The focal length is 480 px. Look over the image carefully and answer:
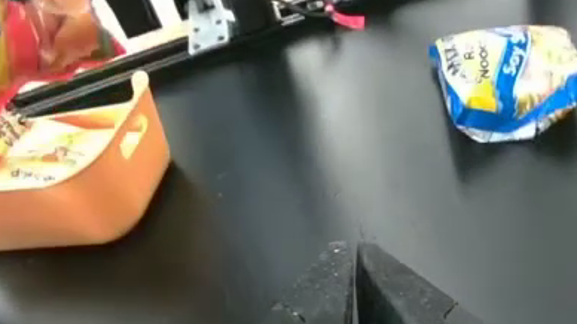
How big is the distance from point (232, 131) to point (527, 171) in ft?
0.84

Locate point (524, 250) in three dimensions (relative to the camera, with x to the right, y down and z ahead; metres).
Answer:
(0.138, 0.052, 0.274)

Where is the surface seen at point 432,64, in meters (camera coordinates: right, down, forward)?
(0.134, -0.091, 0.447)

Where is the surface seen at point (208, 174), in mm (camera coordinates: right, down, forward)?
(-67, 11, 415)

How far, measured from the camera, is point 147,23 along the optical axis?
3.172 feet

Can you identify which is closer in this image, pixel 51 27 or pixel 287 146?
pixel 51 27

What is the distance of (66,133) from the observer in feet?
1.45

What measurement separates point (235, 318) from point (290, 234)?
0.07m

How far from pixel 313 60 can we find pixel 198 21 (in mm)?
200

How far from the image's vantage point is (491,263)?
27.3cm

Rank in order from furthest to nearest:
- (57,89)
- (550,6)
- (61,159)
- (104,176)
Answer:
(57,89), (550,6), (61,159), (104,176)

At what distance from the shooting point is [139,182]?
369 mm

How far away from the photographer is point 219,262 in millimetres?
336

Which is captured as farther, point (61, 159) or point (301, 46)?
point (301, 46)

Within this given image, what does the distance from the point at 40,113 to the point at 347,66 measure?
0.38m

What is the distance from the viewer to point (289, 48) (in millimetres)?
551

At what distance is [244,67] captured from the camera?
546 millimetres

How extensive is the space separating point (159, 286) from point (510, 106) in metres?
0.28

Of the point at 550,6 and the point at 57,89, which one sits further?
the point at 57,89

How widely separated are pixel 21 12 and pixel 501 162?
31.9 centimetres

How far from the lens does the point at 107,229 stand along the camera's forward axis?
1.205 feet

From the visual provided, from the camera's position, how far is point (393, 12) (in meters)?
0.55

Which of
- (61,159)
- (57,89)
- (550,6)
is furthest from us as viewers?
(57,89)
